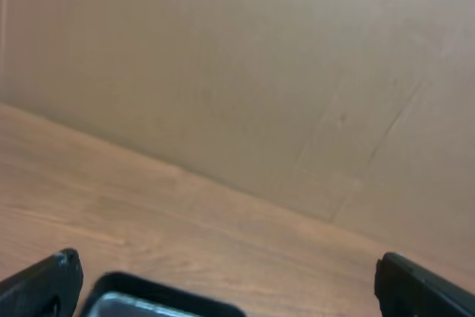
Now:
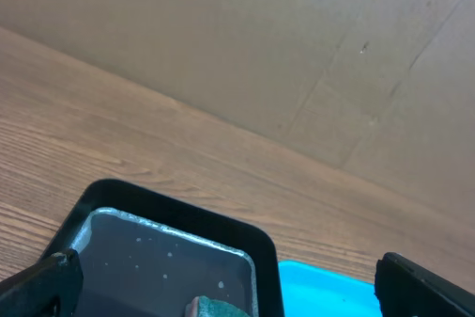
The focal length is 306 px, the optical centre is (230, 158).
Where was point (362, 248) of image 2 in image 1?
[341, 310]
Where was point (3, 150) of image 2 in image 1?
[28, 243]
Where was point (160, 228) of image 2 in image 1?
[155, 310]
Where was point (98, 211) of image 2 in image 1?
[103, 297]
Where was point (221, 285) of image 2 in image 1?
out of view
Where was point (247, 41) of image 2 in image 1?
[237, 117]
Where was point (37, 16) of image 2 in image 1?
[56, 102]
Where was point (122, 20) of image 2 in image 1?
[128, 103]
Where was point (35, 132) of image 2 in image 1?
[54, 220]
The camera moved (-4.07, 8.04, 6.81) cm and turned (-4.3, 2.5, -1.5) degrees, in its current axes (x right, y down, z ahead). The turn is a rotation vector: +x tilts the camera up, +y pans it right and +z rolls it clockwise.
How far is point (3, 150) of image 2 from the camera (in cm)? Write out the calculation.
In image 1: (28, 243)
Lens distortion: small
With the camera's turn undone = (28, 243) rotated by (4.3, -2.5, 1.5) degrees = (10, 215)
Disparity in y = 215 - 150 = 65 px
Pixels from centre = 215 - 158 = 57 px
Depth = (focal length * move down - pixels from centre * move ahead) / disparity = (306 * 8.04 - 57 * 6.81) / 65 = (2460.24 - 388.17) / 65 = 2072.07 / 65 = 31.9 cm
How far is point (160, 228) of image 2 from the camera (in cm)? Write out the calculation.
In image 1: (155, 310)
Lens distortion: small
With the camera's turn undone = (155, 310) rotated by (4.3, -2.5, 1.5) degrees = (140, 282)
Disparity in y = 282 - 228 = 54 px
Pixels from centre = 282 - 158 = 124 px
Depth = (focal length * move down - pixels from centre * move ahead) / disparity = (306 * 8.04 - 124 * 6.81) / 54 = (2460.24 - 844.44) / 54 = 1615.8 / 54 = 29.9 cm
